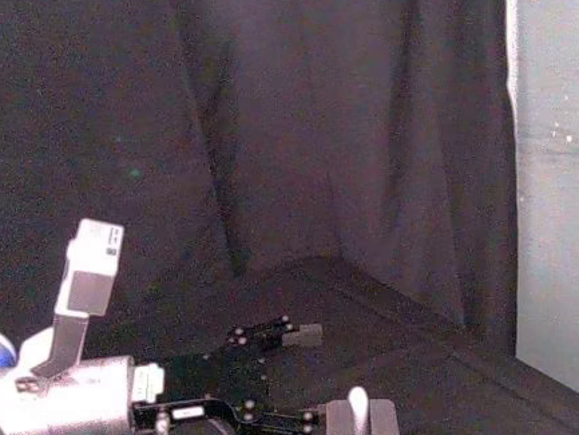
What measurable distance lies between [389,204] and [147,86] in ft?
1.420

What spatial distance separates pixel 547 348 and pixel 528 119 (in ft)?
1.326

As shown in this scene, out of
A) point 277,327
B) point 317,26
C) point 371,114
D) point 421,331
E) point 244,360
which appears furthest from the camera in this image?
point 371,114

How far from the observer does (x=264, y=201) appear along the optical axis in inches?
34.41

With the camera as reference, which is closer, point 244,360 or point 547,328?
point 244,360

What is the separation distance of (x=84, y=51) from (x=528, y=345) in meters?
0.874

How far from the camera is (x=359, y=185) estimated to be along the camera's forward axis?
35.21 inches

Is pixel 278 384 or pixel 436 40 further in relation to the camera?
pixel 436 40

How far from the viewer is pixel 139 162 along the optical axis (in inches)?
30.63

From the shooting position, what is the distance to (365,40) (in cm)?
81.1

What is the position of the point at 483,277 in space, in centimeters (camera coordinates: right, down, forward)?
(34.3, 10.7, 90.9)

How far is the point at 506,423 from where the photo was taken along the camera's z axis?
477mm

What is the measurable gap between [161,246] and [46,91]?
0.887ft

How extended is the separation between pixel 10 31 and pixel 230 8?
0.936 ft

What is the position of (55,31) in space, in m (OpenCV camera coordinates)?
(-0.300, -0.239, 0.694)

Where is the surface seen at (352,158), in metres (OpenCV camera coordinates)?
(0.106, -0.098, 0.878)

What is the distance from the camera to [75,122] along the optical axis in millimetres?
733

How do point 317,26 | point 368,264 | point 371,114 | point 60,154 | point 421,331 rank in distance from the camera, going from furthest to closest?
point 368,264 → point 371,114 → point 317,26 → point 60,154 → point 421,331

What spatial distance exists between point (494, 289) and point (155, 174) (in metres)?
0.600

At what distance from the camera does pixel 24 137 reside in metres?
0.718

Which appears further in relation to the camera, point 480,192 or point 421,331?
point 480,192

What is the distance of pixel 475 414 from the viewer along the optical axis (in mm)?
495

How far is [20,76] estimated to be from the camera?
695 millimetres
